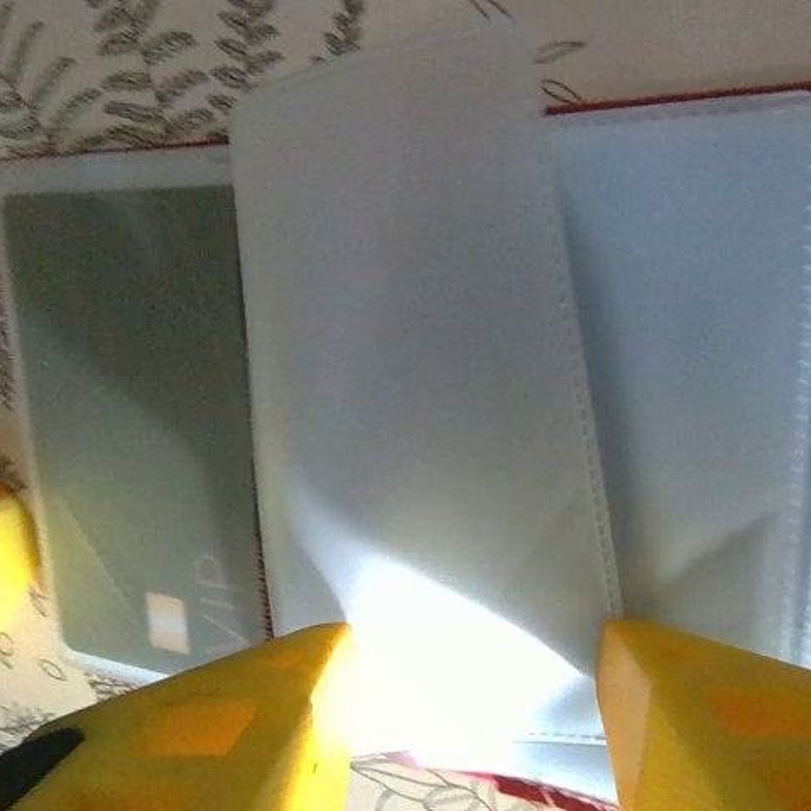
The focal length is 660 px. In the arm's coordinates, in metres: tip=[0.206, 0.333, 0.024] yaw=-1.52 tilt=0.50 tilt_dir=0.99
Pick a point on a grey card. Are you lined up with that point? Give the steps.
Grey card: pixel (122, 423)
Spot straight below the gripper: (491, 644)
Gap right in the picture ~ -0.065 m
Gap up in the picture ~ 0.031 m
Picture right, in the arm's axes = (cos(yaw), sin(yaw)) = (cos(-1.52), sin(-1.52)) = (0.051, -0.999)
Picture up, in the arm's axes = (-sin(yaw), cos(yaw)) = (0.999, 0.051)
Move = gap right * picture right + gap up * picture up = -0.065 * (0.051, -0.999) + 0.031 * (0.999, 0.051) = (0.028, 0.067) m
Target = tip + move = (0.206, 0.333) + (0.028, 0.067) = (0.234, 0.400) m
Length of the move = sqrt(0.028**2 + 0.067**2) = 0.073 m
Lined up (within 0.02 m)? 0.073 >= 0.02, so no
